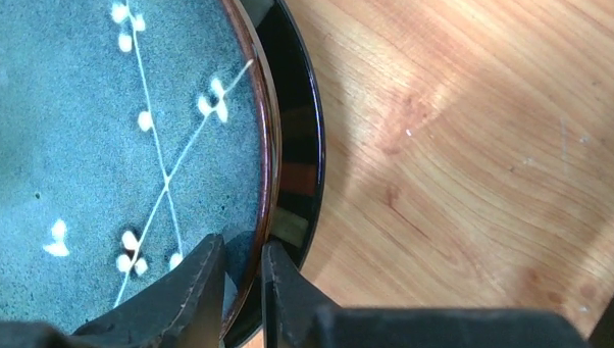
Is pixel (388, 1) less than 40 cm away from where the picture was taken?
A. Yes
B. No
A
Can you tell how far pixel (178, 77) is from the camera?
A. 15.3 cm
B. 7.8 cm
A
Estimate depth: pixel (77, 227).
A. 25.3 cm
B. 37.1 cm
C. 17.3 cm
C
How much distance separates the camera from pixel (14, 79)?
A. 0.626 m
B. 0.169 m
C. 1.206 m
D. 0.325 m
B
